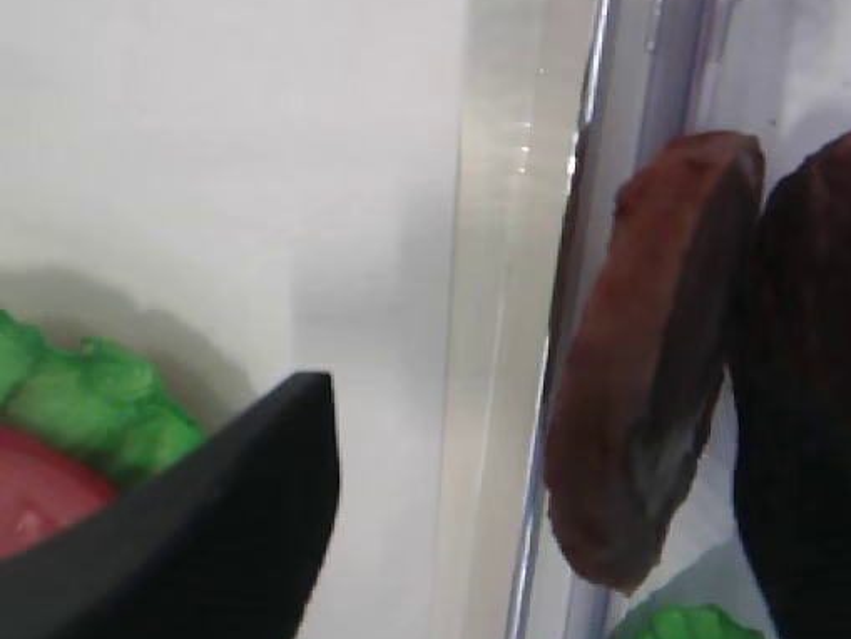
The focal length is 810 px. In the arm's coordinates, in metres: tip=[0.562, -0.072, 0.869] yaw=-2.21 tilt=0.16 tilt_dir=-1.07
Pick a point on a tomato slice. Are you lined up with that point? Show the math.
Tomato slice: at (50, 492)
Spot straight below the gripper: (535, 412)
Offset right in the picture ≈ -0.097 m
Offset up in the picture ≈ -0.035 m
Picture right, in the arm's axes = (cos(yaw), sin(yaw)) = (cos(-2.21), sin(-2.21)) = (-0.597, -0.803)
Picture up, in the arm's axes = (-sin(yaw), cos(yaw)) = (0.803, -0.597)
Move = offset right × picture right + offset up × picture up = -0.097 × (-0.597, -0.803) + (-0.035) × (0.803, -0.597) = (0.030, 0.099) m
New position = tip + move = (0.562, -0.072) + (0.030, 0.099) = (0.592, 0.027) m
Length of the move = √(0.030² + 0.099²) = 0.103 m
Lined up (within 0.02 m)? 0.103 ≥ 0.02, so no
